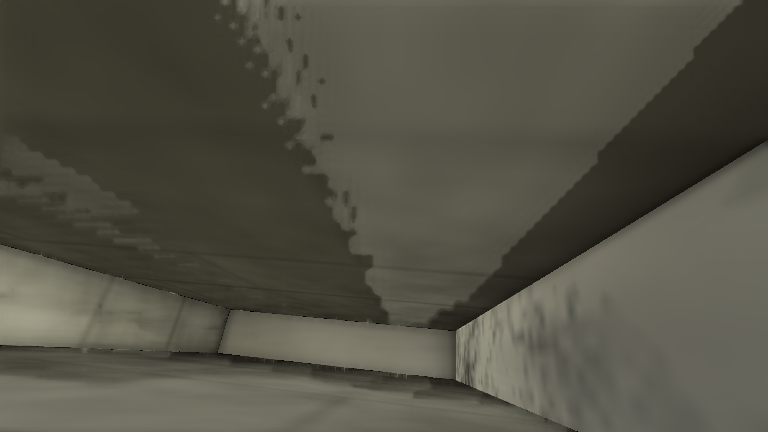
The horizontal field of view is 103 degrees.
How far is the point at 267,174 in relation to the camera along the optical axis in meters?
0.169

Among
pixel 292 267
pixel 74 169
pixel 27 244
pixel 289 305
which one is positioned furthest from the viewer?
pixel 289 305

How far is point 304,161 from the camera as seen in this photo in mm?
154

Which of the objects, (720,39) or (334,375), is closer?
(720,39)

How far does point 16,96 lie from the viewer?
0.130 meters

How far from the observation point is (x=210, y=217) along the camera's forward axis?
23.8 cm

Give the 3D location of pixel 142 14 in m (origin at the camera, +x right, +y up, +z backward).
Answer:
(-0.072, 0.060, -0.091)

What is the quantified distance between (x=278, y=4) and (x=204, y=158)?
10.4 cm

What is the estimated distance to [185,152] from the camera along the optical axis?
6.19 inches

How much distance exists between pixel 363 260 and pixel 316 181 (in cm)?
14.9

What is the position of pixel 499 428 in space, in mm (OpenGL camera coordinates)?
(76, -140, -202)

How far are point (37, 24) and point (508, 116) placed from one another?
0.522 ft

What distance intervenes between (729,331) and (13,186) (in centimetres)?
42.0

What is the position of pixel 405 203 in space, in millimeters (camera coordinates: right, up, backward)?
(13, 8, -185)

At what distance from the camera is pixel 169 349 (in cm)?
69.1

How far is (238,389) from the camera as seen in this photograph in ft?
0.816

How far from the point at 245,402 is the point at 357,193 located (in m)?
0.154

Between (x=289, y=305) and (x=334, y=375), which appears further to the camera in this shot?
(x=289, y=305)

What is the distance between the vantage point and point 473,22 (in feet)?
0.275

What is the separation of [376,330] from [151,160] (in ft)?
2.565

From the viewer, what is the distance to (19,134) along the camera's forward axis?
6.19 inches

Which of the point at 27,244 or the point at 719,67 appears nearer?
the point at 719,67

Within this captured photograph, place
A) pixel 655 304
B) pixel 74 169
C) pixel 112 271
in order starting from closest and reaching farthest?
1. pixel 655 304
2. pixel 74 169
3. pixel 112 271
